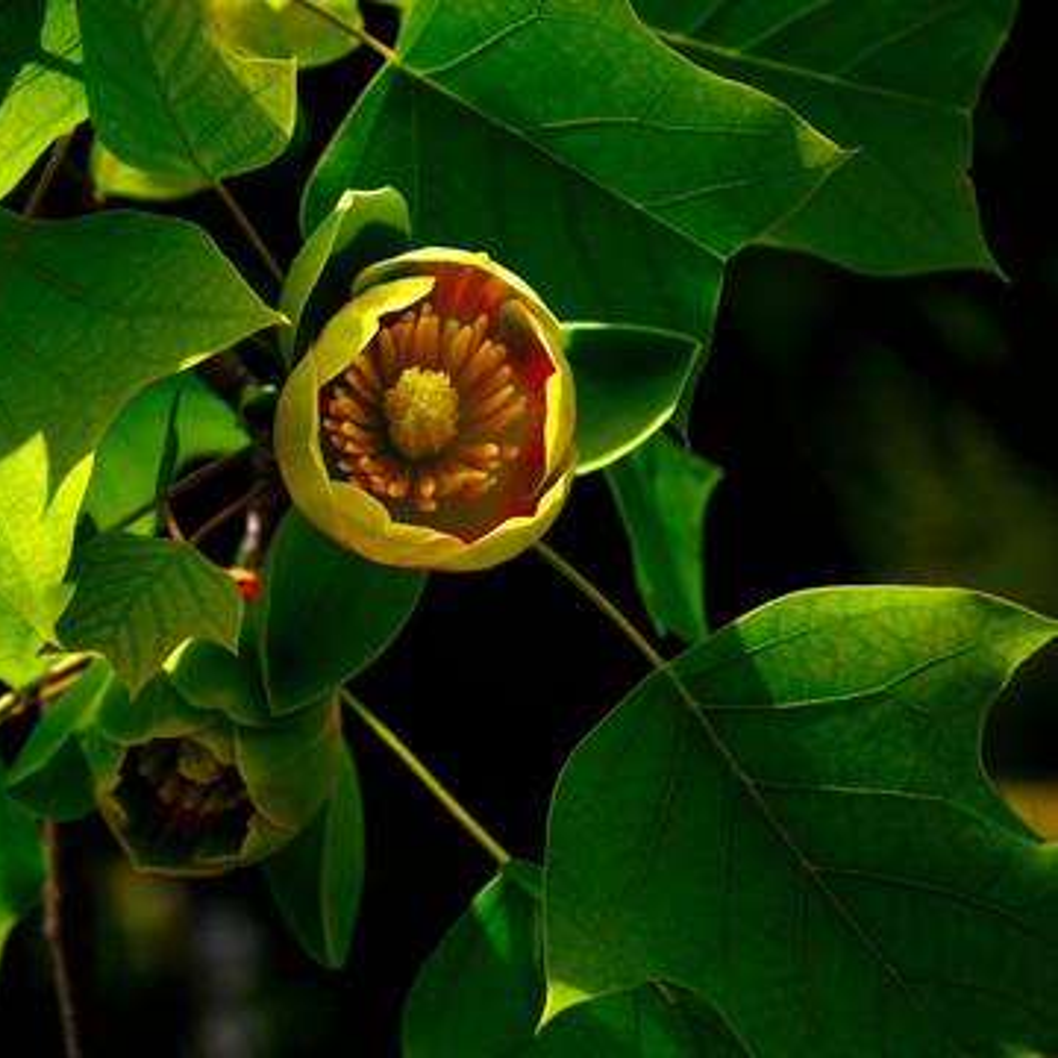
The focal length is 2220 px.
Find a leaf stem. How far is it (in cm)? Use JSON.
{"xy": [427, 780], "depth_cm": 42.3}
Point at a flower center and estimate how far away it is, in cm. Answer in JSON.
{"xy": [424, 409], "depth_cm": 36.4}
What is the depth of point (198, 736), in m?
0.361
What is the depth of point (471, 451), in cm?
36.7
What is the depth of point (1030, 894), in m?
0.354
